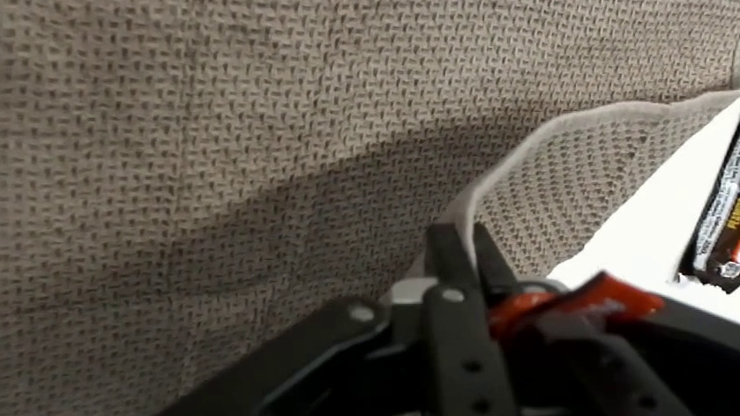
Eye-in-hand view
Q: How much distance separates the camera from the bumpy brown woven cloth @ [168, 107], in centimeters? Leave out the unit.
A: 20.4
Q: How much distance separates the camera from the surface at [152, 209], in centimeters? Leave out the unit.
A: 21.9
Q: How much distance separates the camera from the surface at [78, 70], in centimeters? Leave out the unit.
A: 18.9
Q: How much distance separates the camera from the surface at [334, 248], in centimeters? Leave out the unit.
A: 26.4
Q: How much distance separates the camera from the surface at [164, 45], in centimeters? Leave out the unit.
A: 19.5
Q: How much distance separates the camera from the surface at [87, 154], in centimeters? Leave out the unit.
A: 20.1
